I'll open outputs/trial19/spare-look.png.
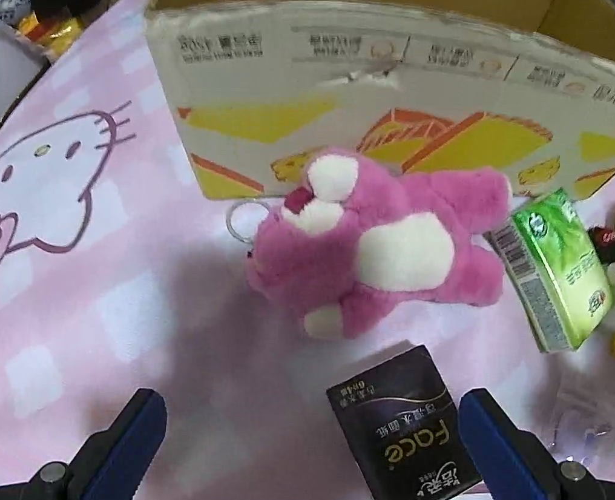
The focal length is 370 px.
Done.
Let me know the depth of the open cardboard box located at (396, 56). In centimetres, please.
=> 10.8
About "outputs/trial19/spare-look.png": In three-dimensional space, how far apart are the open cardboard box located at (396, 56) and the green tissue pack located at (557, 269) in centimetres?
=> 12.2
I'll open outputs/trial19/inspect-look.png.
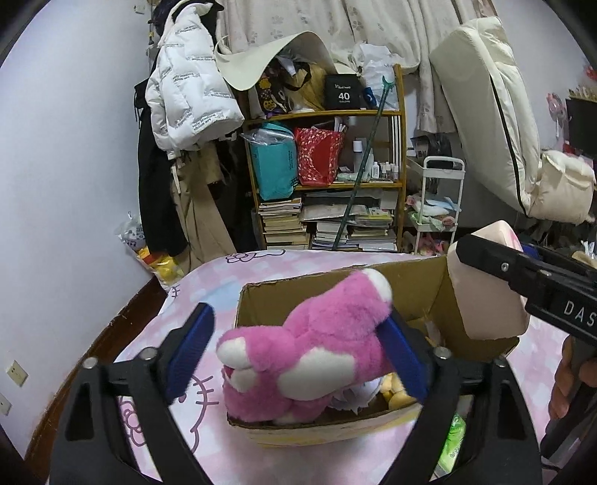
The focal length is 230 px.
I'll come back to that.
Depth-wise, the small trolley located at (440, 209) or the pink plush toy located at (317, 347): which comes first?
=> pink plush toy
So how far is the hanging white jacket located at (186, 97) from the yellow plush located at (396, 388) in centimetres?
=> 83.1
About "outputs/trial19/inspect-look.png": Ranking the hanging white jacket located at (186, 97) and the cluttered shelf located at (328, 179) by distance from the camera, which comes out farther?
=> cluttered shelf
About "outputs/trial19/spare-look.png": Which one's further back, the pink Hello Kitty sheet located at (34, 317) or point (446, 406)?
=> pink Hello Kitty sheet located at (34, 317)
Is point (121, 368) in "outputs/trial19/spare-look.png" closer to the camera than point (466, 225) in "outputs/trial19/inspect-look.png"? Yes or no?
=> Yes.
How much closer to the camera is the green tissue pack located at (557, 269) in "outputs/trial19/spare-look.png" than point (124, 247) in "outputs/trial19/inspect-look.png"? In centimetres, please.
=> 72.9
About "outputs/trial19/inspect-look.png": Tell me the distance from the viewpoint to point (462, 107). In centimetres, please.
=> 66.2
